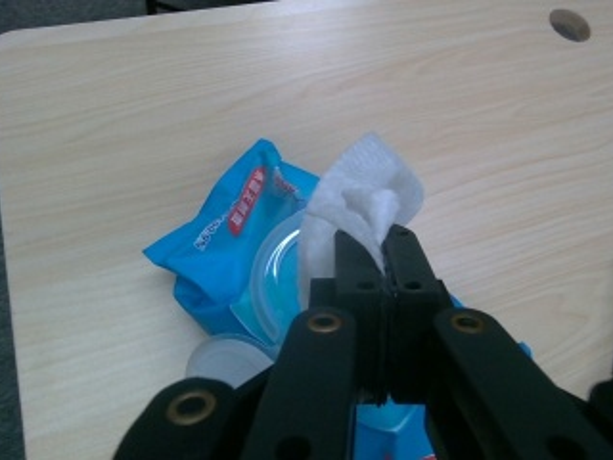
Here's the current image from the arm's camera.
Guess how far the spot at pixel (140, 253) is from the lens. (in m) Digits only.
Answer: 0.282
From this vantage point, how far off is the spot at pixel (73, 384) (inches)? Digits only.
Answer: 9.8
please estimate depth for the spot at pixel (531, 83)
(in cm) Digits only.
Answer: 39.0
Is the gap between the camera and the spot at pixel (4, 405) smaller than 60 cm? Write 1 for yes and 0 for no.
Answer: 0
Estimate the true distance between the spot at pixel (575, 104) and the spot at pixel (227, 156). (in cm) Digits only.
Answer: 33.4
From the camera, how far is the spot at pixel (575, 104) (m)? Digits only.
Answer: 0.386
